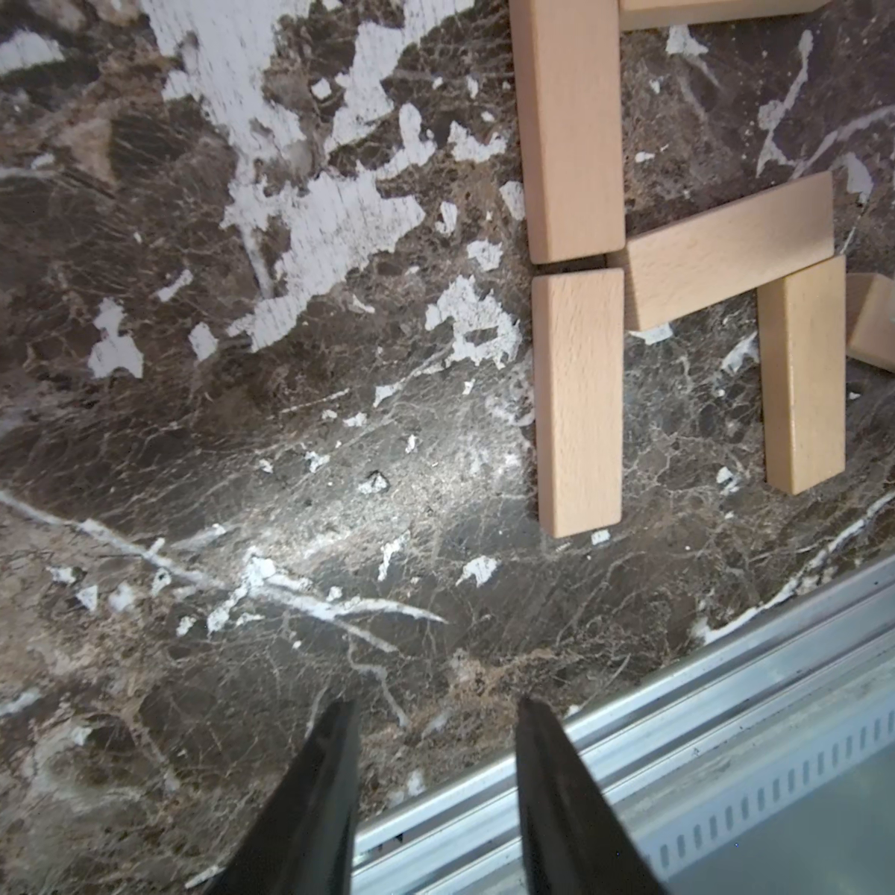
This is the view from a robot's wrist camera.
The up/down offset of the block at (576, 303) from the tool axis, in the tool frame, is 53 millimetres up.
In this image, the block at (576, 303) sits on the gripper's right.
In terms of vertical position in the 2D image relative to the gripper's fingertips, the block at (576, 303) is further up.
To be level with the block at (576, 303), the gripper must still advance 107 millimetres.
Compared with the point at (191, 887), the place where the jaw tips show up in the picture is higher.
